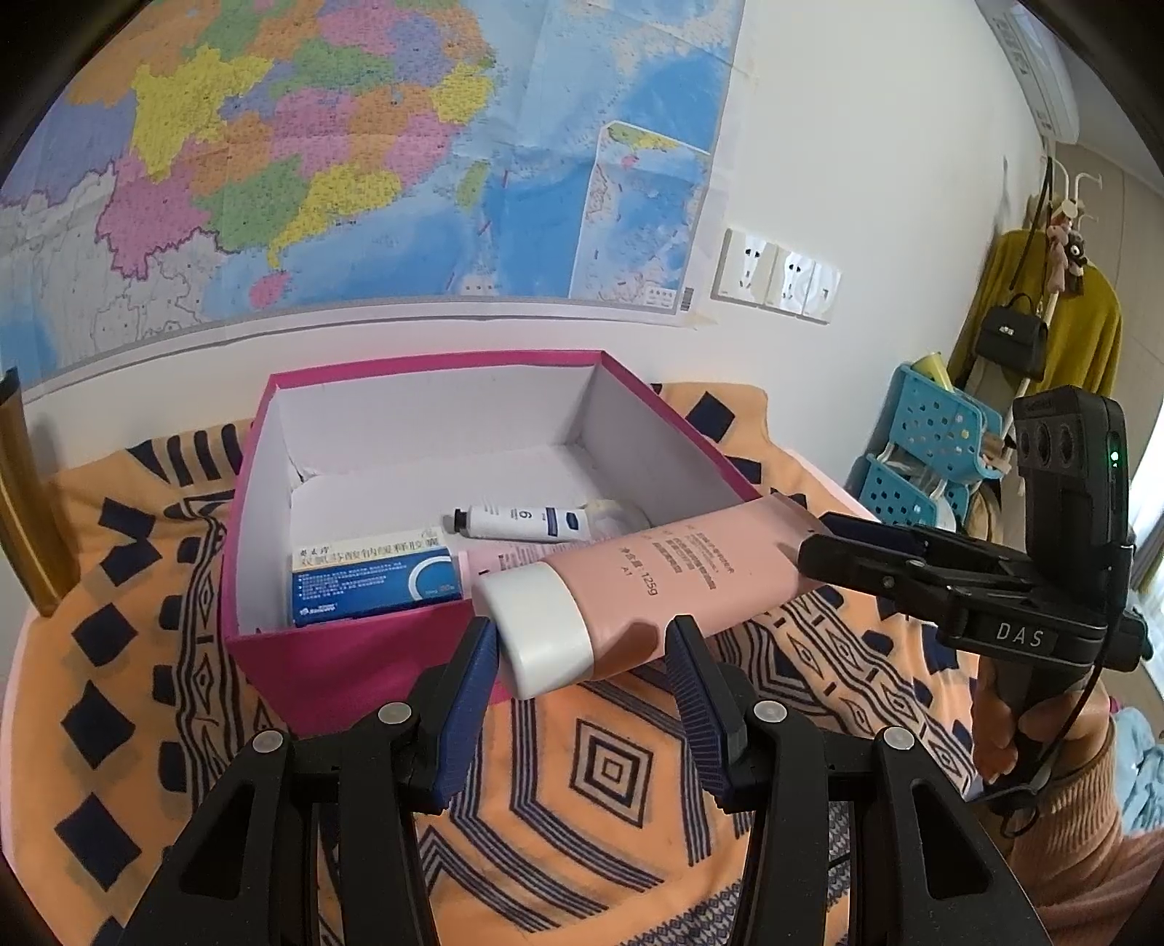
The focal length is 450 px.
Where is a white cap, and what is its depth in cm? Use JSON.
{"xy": [531, 605], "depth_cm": 12.1}
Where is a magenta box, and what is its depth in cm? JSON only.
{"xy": [365, 448], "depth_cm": 34.8}
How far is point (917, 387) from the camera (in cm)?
69.8
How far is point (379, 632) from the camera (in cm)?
15.3
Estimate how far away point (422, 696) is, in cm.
8.4
